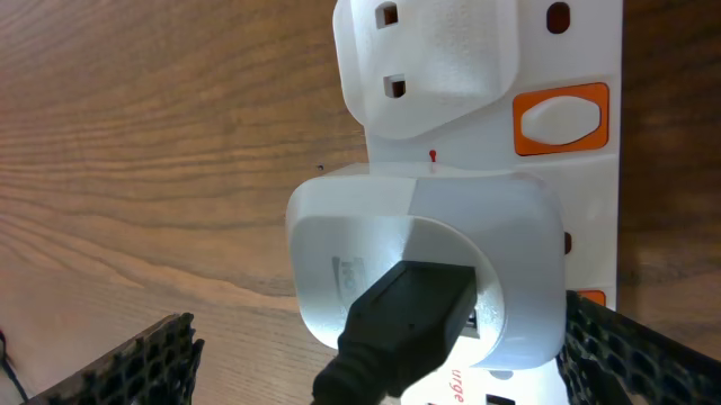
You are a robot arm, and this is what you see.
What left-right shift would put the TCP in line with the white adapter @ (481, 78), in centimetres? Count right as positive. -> 3.0
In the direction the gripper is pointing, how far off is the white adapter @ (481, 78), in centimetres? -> 2.0
